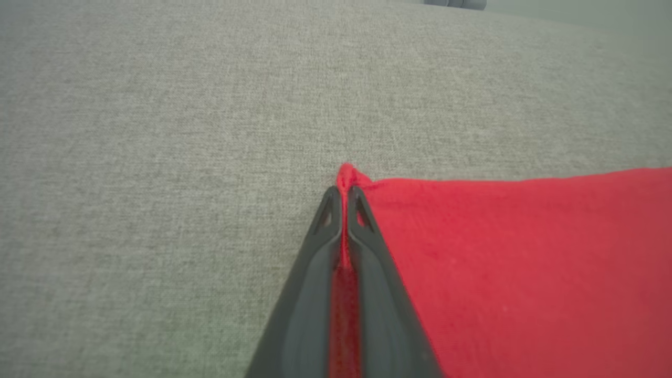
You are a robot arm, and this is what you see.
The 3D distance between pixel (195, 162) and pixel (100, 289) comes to 0.056 metres.
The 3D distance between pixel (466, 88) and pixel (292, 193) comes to 0.111 metres.
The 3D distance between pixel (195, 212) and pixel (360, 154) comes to 0.072 metres.
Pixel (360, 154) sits 0.114 metres from the camera.
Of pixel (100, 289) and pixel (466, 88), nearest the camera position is pixel (100, 289).
